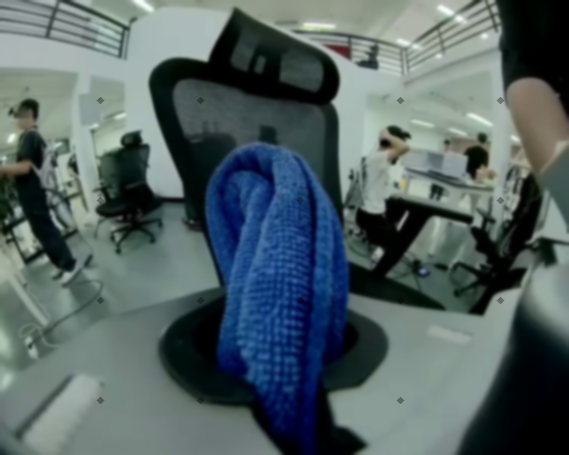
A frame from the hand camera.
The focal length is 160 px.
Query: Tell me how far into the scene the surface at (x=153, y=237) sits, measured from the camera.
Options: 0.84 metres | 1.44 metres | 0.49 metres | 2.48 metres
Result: 1.44 metres
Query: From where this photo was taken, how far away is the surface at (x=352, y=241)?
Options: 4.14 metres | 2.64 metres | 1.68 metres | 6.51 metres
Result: 1.68 metres
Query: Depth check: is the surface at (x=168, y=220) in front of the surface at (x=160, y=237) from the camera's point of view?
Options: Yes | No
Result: No
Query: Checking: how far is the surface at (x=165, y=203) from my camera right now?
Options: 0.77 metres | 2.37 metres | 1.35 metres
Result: 2.37 metres
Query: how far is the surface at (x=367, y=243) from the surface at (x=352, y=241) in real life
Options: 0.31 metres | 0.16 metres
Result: 0.16 metres
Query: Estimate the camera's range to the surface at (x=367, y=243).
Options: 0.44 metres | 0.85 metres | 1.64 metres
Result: 1.64 metres
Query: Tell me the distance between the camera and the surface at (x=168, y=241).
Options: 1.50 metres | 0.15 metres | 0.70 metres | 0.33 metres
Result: 1.50 metres
